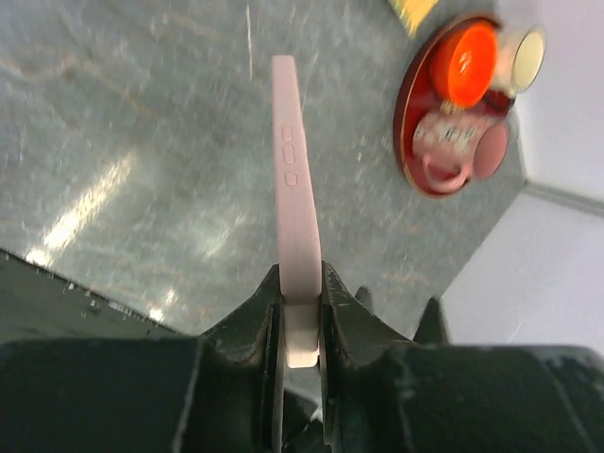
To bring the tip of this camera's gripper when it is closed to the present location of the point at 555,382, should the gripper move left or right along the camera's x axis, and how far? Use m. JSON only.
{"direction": "right", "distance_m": 0.023}

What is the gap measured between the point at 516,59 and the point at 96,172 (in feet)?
2.001

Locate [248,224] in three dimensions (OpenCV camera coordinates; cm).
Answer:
(-7.7, -0.5, 48.5)

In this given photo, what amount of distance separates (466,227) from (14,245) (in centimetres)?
80.3

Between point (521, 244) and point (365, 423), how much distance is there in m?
0.989

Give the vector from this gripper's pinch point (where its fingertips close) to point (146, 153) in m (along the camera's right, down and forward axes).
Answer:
(-0.163, -0.095, 0.229)

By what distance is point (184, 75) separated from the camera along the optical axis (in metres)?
0.371

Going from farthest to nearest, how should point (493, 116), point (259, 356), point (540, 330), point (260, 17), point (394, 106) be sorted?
point (540, 330) → point (493, 116) → point (394, 106) → point (260, 17) → point (259, 356)

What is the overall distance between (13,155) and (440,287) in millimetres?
816

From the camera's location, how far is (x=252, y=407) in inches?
2.20

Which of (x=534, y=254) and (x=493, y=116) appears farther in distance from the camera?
(x=534, y=254)

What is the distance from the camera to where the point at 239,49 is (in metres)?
0.393

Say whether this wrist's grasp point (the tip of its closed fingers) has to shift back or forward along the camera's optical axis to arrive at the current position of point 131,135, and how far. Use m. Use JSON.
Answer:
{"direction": "forward", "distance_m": 0.214}

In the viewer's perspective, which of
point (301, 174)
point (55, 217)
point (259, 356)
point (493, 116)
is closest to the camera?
point (259, 356)

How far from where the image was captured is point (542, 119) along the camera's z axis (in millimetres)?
769

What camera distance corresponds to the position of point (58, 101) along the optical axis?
31.9 centimetres

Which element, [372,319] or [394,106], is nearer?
[372,319]

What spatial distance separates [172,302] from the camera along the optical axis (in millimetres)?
462

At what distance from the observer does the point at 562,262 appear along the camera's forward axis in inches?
32.61

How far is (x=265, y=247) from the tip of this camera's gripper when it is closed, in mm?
372

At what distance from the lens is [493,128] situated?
0.516 metres

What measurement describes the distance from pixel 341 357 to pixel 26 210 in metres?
0.381

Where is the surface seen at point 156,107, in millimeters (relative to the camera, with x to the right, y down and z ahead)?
(-151, -120, 367)

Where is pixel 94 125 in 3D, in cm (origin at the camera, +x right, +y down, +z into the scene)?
(-19.8, -9.6, 34.2)

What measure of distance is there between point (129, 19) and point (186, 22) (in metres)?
0.051

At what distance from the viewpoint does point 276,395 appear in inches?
3.49

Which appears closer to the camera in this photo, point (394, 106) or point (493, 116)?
point (394, 106)
